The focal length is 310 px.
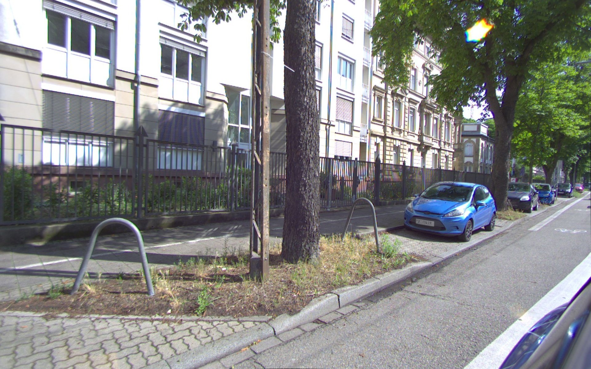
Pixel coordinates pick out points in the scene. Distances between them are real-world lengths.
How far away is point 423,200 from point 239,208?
17.0 feet

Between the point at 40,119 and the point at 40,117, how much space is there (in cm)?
8

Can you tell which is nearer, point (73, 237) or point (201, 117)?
point (73, 237)

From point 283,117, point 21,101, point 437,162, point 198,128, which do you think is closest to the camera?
point 21,101

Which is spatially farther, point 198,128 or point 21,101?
point 198,128

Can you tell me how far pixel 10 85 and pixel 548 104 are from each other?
2483cm

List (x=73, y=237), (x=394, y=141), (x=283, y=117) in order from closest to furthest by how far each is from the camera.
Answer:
1. (x=73, y=237)
2. (x=283, y=117)
3. (x=394, y=141)

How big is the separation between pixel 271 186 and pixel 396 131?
25.5m

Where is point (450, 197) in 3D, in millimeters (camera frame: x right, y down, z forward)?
(5045, 512, 9726)

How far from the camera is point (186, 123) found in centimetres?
1371

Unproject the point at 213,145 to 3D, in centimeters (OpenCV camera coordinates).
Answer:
(-209, -91, 815)

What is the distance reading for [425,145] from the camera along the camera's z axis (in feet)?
101

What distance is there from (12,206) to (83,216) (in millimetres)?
1156

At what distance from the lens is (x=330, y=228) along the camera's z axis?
25.7 feet

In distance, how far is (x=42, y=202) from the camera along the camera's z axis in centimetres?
570

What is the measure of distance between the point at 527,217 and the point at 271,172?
1316 cm

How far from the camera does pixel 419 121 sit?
3040 centimetres

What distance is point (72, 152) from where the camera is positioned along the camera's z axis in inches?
431

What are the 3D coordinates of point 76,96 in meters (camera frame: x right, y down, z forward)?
(-7.65, -2.91, 10.86)

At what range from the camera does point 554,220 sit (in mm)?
12377

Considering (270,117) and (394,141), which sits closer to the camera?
(270,117)

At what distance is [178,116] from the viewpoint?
13474 mm

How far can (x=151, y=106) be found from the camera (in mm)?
12572
